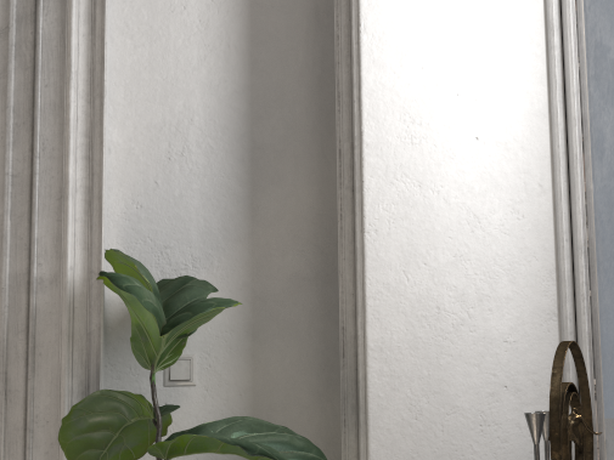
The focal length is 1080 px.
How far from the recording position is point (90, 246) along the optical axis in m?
2.79

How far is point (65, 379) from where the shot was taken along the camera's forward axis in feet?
8.95

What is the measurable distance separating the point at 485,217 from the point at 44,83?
1.22 meters

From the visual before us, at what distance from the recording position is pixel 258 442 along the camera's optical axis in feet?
7.71

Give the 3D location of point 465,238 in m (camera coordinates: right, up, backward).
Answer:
(0.37, -0.02, -2.50)

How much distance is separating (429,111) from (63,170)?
963 millimetres

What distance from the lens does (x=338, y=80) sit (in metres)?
2.65

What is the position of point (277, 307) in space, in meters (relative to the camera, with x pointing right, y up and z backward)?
(-0.07, -0.20, -2.81)

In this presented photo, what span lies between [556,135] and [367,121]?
45 cm

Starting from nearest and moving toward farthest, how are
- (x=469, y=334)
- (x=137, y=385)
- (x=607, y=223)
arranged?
(x=607, y=223) < (x=469, y=334) < (x=137, y=385)

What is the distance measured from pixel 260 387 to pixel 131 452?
1.17ft

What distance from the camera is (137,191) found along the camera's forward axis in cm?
283

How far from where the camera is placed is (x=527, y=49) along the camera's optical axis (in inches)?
102

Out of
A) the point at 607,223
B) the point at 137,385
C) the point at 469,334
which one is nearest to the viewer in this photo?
the point at 607,223

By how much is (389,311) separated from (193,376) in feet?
1.94

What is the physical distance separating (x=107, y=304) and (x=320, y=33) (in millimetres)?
915

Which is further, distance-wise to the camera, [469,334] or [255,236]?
[255,236]

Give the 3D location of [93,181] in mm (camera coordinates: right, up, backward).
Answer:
(-546, 124, -2808)

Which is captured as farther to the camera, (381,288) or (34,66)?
(34,66)

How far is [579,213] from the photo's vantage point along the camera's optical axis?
245cm

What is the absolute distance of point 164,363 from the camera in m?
2.41

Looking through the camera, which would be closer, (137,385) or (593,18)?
(593,18)

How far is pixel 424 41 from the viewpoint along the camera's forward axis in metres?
2.57
